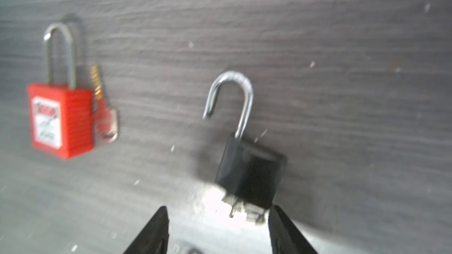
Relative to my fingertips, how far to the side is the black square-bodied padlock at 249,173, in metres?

For the black square-bodied padlock at 249,173: 0.016 m to the right.

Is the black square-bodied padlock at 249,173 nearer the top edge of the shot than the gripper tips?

Yes.

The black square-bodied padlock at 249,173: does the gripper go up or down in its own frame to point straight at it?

To aim directly at the black square-bodied padlock at 249,173, the end effector must shift, in its own frame, up.

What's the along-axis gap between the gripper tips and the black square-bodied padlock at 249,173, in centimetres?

The black square-bodied padlock at 249,173 is 0.7 cm ahead.

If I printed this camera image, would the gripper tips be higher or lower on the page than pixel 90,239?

The gripper tips are higher in the camera image.

